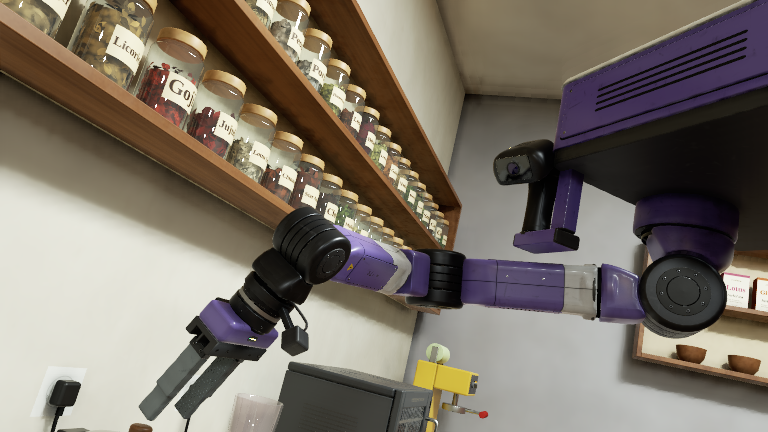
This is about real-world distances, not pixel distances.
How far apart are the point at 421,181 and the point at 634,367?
1.297 metres

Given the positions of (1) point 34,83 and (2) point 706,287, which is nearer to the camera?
(1) point 34,83

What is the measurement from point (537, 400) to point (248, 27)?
2.220 metres

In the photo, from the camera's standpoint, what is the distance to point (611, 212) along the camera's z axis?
274.5cm

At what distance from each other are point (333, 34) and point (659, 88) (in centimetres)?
100.7

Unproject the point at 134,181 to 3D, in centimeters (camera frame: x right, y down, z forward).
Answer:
(-44.6, -6.2, 97.9)

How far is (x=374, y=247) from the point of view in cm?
77.0

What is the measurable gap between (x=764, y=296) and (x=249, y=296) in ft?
8.086

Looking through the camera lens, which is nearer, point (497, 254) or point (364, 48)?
point (364, 48)

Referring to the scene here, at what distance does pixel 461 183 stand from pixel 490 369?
0.999 metres

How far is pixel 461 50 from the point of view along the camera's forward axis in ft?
9.099

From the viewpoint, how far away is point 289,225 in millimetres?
656

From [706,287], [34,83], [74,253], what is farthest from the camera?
[74,253]

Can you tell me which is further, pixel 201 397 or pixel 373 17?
pixel 373 17

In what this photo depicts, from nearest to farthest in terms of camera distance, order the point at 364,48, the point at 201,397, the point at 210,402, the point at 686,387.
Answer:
the point at 201,397 < the point at 210,402 < the point at 364,48 < the point at 686,387

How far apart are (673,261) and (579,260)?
6.467ft

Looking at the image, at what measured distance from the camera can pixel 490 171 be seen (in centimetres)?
300.0

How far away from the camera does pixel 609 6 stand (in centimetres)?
222.2

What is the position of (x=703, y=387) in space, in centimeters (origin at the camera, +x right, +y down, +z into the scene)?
(140.5, 75.4, 240.5)

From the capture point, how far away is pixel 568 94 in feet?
2.825

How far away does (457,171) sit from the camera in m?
3.057

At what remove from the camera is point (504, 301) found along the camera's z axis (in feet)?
2.928

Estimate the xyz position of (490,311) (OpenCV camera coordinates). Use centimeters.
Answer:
(54.0, 48.4, 277.4)
